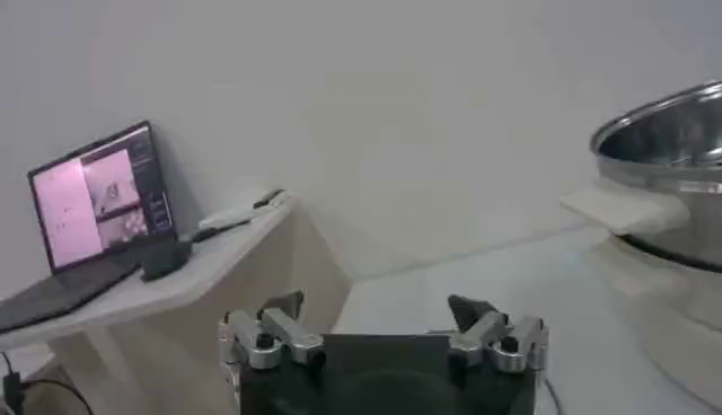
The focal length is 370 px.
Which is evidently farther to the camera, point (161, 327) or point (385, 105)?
point (161, 327)

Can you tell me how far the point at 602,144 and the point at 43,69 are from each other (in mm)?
1045

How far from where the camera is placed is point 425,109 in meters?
0.652

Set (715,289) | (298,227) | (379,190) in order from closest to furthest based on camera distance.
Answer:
(715,289) → (379,190) → (298,227)

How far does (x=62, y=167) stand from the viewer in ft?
2.742

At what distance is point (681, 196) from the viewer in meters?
0.244

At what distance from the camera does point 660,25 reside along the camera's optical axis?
54.1 centimetres

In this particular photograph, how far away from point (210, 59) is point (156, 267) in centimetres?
41.0

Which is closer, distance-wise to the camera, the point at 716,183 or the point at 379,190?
the point at 716,183

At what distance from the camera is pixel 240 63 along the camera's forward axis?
70.0 cm

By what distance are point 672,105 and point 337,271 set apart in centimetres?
59.6

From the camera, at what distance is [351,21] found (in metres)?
0.636

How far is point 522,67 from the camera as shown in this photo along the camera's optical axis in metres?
0.599

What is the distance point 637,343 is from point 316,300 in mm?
582

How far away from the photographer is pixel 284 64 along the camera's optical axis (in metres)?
0.682

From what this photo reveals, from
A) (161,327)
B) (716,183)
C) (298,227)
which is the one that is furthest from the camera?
(161,327)

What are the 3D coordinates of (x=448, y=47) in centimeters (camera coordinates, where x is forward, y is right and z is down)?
(61.5, 14.9, -26.6)

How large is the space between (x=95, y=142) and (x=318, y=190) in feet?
1.673

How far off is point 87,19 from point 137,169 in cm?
31.1

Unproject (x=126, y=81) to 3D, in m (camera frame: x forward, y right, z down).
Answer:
(0.764, -0.479, -0.261)

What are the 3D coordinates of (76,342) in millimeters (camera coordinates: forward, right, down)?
(795, -608, 289)

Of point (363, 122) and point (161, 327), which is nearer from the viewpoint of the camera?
point (363, 122)

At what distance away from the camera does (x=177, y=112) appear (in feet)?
2.485
